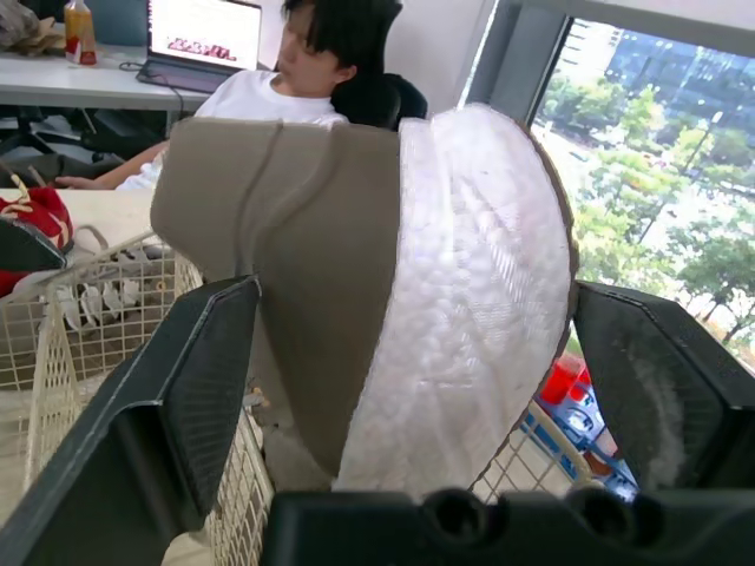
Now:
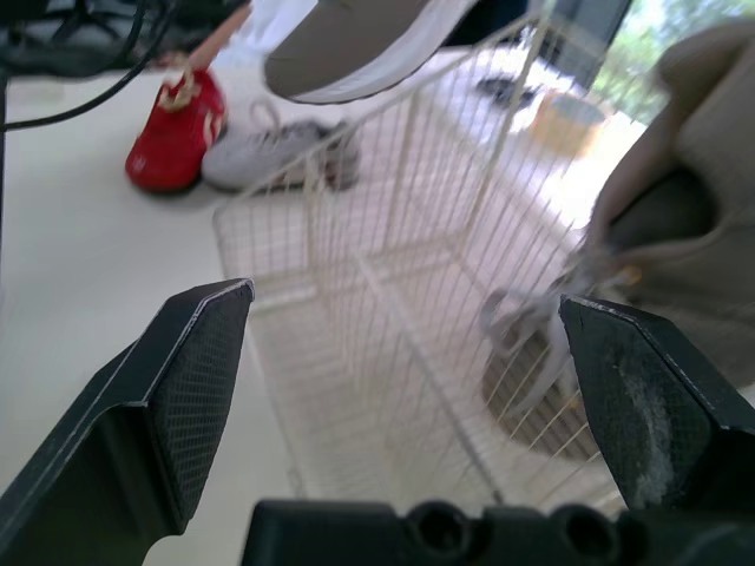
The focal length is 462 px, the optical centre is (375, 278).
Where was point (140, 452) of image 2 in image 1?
on the gripper
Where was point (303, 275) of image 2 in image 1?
hidden
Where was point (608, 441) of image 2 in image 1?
on the gripper
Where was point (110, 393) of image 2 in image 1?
on the gripper
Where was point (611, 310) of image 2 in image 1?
on the gripper
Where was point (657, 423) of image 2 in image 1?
on the gripper
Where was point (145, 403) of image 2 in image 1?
on the gripper
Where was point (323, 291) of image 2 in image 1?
hidden
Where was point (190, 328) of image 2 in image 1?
on the gripper
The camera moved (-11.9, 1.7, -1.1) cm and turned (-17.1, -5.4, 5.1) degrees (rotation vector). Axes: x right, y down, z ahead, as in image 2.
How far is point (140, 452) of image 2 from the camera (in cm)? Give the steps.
Same point in image 1: it moves with the camera, so can't triangulate
Estimated depth ≈ 6.0 cm
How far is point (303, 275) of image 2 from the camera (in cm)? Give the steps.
Same point in image 1: hidden, so can't triangulate
Estimated depth ≈ 40.6 cm
